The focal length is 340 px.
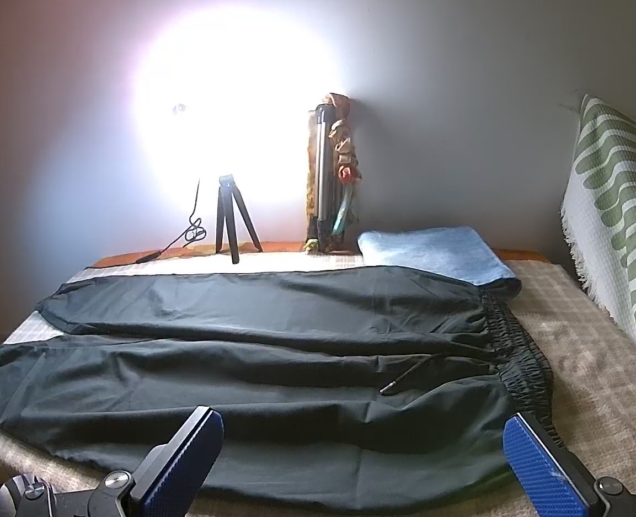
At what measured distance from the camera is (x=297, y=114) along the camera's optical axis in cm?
64.1

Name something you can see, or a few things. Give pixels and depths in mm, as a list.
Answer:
- folded blue towel (435, 254): 583 mm
- elastic waistband (523, 370): 300 mm

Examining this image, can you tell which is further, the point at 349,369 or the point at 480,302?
the point at 480,302

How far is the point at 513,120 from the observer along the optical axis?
0.613 meters

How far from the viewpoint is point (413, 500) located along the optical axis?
205 mm

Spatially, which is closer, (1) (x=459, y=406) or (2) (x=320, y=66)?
(1) (x=459, y=406)

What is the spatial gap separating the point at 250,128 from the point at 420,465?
0.648m

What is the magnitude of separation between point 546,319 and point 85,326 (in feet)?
2.472

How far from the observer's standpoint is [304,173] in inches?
27.17

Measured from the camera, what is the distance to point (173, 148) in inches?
26.62

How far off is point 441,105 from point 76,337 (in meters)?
0.805

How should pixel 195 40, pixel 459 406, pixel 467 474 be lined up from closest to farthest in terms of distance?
pixel 467 474
pixel 459 406
pixel 195 40

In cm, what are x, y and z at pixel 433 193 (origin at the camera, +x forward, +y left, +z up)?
(69.9, -24.7, 14.7)

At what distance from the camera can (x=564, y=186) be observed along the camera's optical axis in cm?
65.2

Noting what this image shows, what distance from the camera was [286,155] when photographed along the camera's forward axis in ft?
2.221

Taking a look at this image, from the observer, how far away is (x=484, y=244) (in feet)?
1.956

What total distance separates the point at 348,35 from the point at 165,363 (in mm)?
644

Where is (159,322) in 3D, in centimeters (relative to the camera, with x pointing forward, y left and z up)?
(44.5, 23.1, -8.4)
